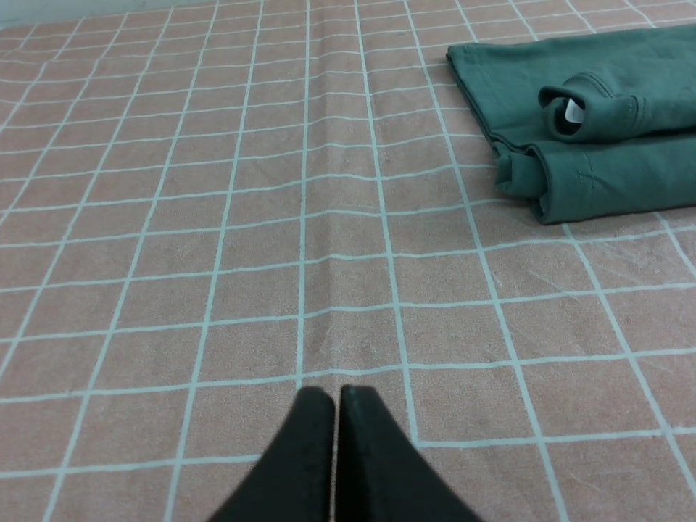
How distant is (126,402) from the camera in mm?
288

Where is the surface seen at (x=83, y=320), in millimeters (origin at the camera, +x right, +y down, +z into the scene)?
(-136, 31, 331)

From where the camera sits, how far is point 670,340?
292 mm

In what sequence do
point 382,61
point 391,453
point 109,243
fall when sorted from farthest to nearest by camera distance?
point 382,61 → point 109,243 → point 391,453

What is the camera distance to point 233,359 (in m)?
0.302

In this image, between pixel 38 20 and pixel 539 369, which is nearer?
pixel 539 369

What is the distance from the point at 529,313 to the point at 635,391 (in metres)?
0.058

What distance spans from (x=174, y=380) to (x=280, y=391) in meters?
0.050

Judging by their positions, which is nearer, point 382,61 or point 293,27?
point 382,61

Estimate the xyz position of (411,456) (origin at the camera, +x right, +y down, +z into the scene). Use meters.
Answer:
(0.009, 0.027, 0.090)

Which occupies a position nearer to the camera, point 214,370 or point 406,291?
point 214,370

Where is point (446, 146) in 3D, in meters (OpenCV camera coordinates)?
(0.064, -0.075, 0.433)

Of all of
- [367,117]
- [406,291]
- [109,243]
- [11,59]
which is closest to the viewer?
[406,291]

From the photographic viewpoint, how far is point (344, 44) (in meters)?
0.585

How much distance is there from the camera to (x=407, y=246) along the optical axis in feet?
1.169

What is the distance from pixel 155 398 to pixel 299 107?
0.279m

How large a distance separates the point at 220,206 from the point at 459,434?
0.696 ft

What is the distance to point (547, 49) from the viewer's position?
0.518m

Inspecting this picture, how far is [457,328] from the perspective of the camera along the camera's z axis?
12.09 inches

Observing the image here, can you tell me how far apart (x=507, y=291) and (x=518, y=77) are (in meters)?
0.228

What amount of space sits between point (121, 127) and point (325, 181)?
0.616ft

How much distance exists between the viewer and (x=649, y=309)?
1.010 ft

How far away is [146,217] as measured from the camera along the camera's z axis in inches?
15.73
